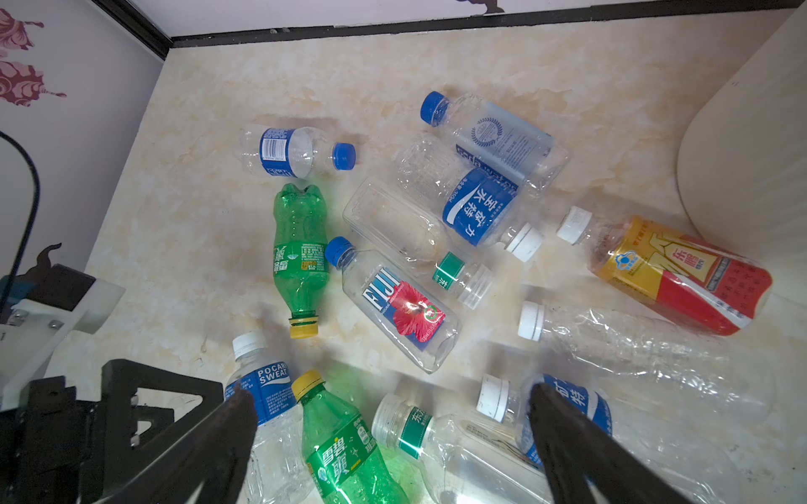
> Distance of the green bottle at (351, 476) relative to the red flower label at (418, 317)?
1: 7.8 cm
2: 13.7 cm
2: 13.7 cm
> How much jaw opening does the red flower label at (418, 317) require?
1: 0.5 cm
2: 2.4 cm
3: 1.2 cm
4: 5.2 cm
4: 5.2 cm
> Estimate the distance between the camera and the blue-labelled bottle at (298, 153).
1: 34.2 cm
2: 57.4 cm
3: 96.3 cm
1: 34.2 cm
> depth from camera for the green bottle at (351, 476)
1: 24.1 cm
2: 12.1 cm
3: 17.1 cm
4: 34.0 cm
1: 24.1 cm
